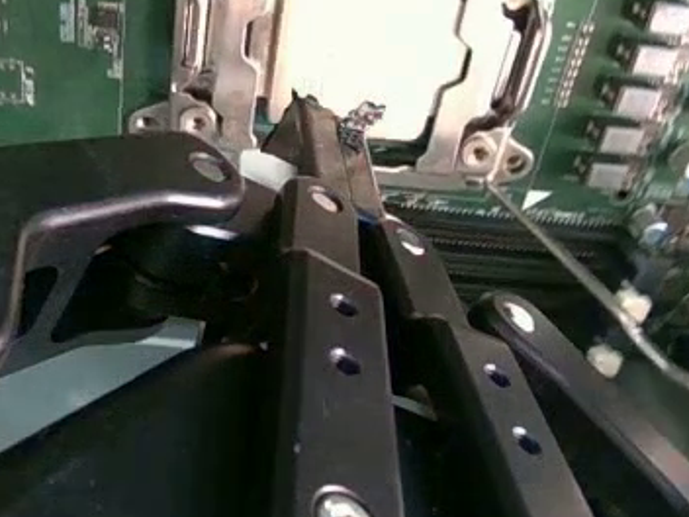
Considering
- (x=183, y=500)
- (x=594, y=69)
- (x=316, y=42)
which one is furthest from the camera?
(x=594, y=69)

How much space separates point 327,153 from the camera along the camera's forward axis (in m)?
0.144

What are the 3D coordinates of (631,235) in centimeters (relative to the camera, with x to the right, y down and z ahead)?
(7.6, -0.7, 21.7)

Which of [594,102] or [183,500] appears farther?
[594,102]

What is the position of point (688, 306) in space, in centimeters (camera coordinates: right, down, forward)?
(9.9, 1.3, 23.8)

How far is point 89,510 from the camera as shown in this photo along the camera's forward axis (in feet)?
0.202

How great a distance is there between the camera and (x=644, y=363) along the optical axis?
0.254m

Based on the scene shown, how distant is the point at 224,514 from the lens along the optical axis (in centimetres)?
6.8

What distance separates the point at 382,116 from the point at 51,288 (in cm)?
10.8

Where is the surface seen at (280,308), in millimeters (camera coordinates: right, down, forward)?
(-8, 6, 91)

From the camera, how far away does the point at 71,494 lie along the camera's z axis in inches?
2.43

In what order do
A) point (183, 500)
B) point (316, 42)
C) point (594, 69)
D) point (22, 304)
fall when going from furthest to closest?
point (594, 69) → point (316, 42) → point (22, 304) → point (183, 500)

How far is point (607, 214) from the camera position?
0.714ft

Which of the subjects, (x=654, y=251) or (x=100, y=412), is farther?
(x=654, y=251)

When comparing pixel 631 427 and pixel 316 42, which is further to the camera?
pixel 316 42

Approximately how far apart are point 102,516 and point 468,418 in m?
0.043

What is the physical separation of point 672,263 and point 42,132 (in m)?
0.175

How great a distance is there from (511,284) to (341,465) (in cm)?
16.4

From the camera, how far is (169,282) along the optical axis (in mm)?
109

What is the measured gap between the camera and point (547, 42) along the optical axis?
0.176 meters

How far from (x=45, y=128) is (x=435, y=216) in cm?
10.3

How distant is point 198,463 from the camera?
0.071 metres

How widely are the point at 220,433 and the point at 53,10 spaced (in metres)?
0.129
